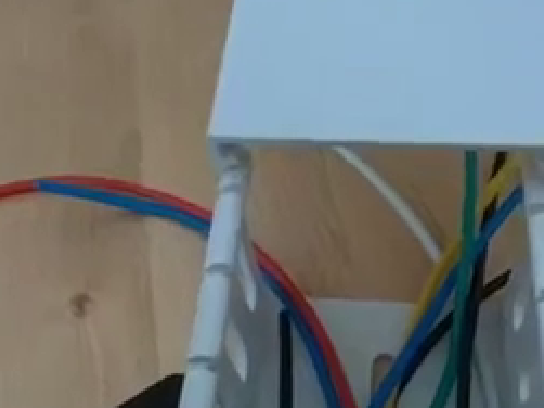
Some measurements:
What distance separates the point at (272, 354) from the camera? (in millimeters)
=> 136 mm
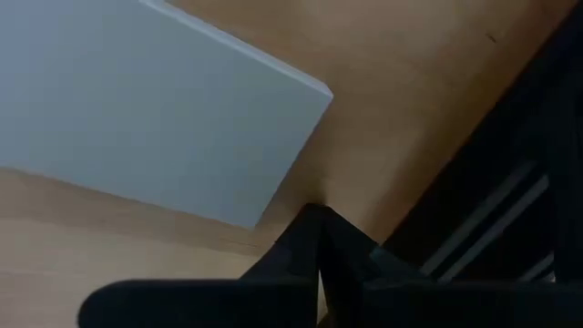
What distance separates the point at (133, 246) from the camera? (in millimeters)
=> 114 mm
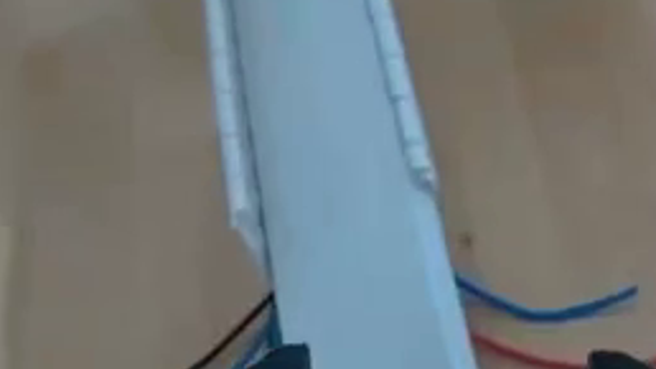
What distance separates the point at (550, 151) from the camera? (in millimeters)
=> 277 mm
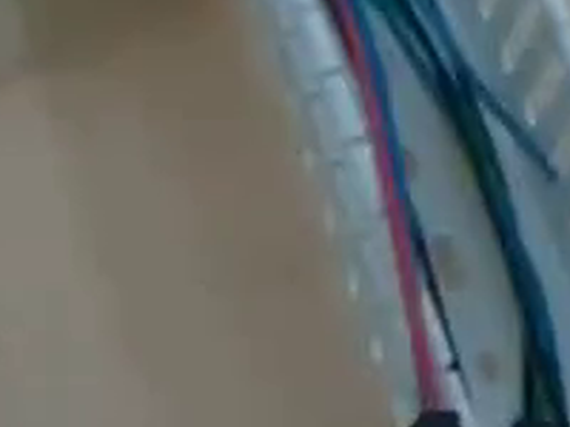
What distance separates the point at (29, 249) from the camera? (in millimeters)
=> 203 mm
